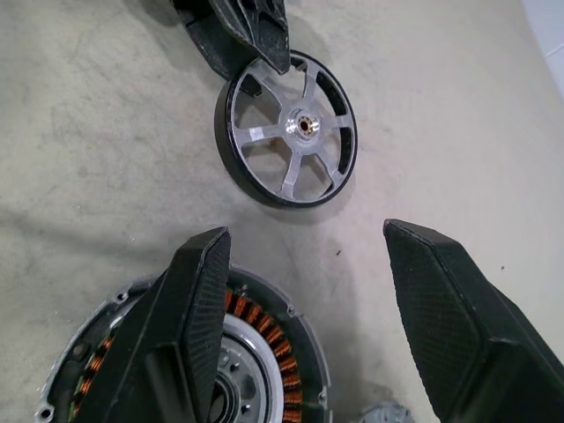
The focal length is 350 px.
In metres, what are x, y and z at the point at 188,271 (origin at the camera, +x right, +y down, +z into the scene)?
(-0.019, 0.013, 0.074)

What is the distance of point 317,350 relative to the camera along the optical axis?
0.455 feet

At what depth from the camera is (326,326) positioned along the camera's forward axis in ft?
0.557

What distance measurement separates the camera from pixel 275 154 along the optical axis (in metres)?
0.189

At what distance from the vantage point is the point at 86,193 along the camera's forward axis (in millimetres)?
139

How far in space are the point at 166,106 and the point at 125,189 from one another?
5.0 centimetres

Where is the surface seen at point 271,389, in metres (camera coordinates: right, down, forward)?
(-0.002, 0.064, 0.124)

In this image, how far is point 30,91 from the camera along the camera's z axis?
142 millimetres

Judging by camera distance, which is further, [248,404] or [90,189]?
[90,189]

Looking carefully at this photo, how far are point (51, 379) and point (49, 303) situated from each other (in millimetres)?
25

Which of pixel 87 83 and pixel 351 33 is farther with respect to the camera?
pixel 351 33

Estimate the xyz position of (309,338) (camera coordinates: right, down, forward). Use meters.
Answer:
(0.013, 0.051, 0.139)

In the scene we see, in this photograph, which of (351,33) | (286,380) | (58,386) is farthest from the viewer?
(351,33)

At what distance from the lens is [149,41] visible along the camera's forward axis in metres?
0.179

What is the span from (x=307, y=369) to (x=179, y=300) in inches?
3.41

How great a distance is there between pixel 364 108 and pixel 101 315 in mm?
208

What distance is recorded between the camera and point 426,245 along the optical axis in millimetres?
79

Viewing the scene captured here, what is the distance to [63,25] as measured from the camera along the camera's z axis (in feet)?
0.519

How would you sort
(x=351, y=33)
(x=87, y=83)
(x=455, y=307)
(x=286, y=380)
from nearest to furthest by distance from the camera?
(x=455, y=307) → (x=286, y=380) → (x=87, y=83) → (x=351, y=33)

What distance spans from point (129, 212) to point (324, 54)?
0.582ft

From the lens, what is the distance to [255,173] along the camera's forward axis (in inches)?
7.11

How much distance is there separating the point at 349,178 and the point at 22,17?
0.584ft

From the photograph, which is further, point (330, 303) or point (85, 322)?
point (330, 303)
